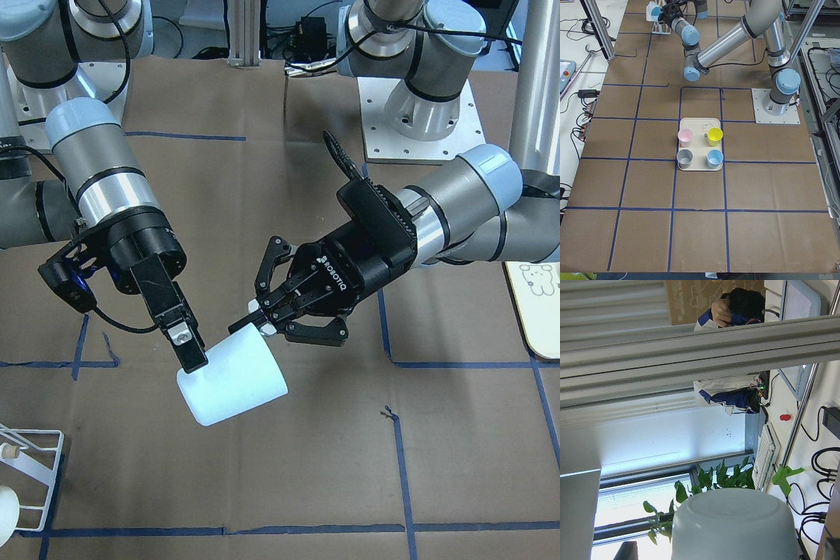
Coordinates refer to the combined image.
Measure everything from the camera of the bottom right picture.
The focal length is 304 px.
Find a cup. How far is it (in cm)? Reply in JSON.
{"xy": [734, 541], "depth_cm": 11.6}
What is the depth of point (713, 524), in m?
0.121
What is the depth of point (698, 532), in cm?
12.1
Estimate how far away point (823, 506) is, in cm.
80.6
